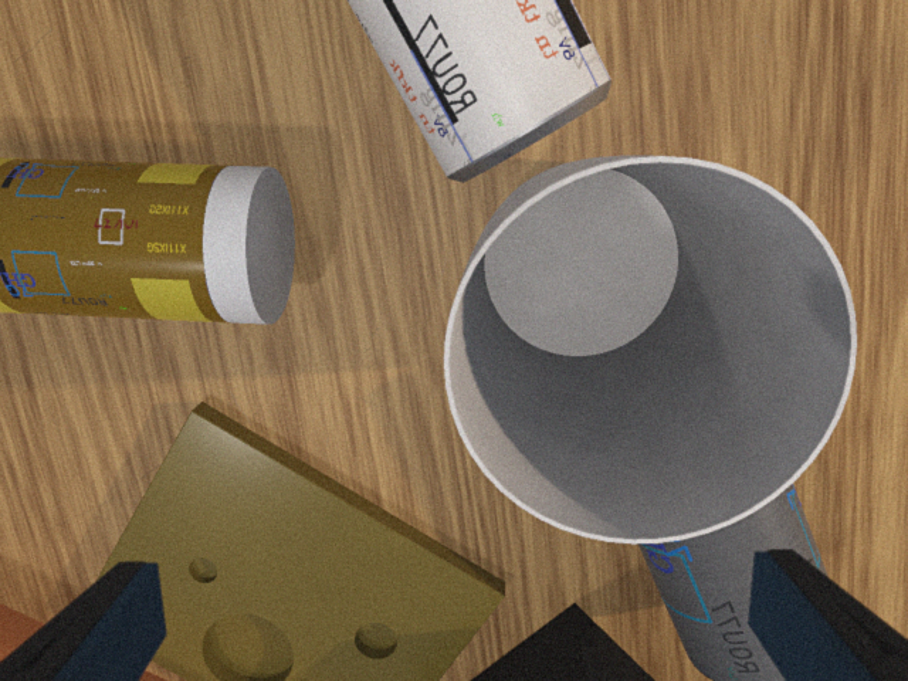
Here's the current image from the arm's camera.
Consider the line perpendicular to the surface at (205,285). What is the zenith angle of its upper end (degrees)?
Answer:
Approximately 20°
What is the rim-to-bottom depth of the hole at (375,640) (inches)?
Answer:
Approximately 0.3 inches
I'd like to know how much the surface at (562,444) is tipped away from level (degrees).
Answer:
Approximately 88°
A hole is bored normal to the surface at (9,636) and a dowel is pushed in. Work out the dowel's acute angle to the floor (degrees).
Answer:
Approximately 0°
